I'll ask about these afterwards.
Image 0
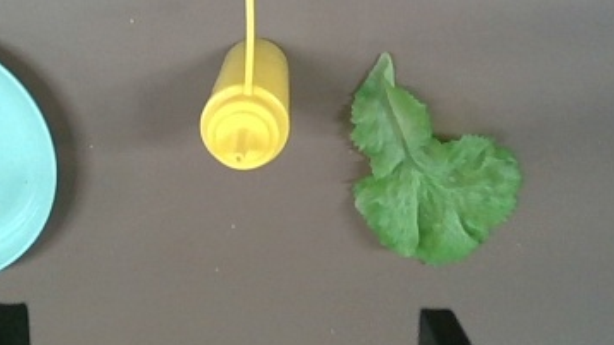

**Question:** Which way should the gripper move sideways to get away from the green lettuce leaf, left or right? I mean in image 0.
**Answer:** left

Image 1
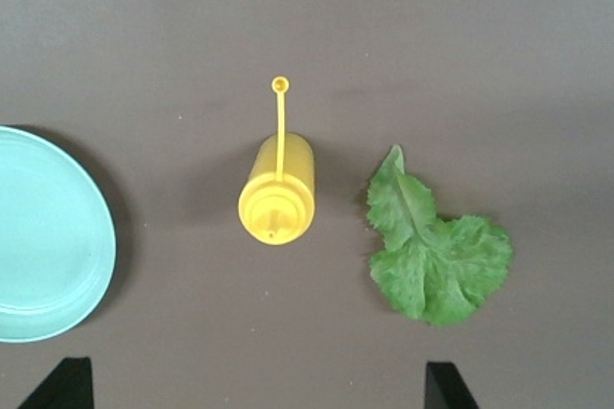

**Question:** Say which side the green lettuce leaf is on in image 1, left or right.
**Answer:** right

